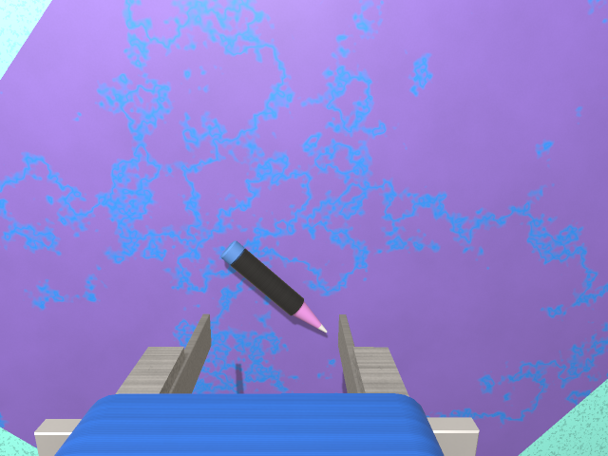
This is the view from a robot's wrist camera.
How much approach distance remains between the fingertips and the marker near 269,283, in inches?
1.9 inches
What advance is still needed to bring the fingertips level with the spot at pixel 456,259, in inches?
2.5 inches
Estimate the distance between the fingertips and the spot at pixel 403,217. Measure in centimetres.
11.0 centimetres
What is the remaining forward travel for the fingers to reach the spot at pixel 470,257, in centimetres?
6.4 centimetres
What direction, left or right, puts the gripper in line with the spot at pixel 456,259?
Right
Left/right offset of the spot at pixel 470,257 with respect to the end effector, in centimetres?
Right: 12.6 centimetres
